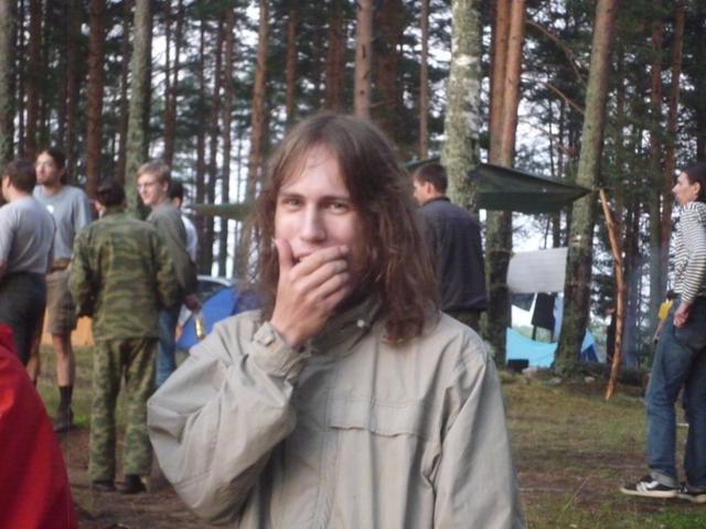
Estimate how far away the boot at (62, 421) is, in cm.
1230.0
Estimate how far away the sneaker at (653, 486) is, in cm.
1010.0
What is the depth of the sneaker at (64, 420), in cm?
1230.0
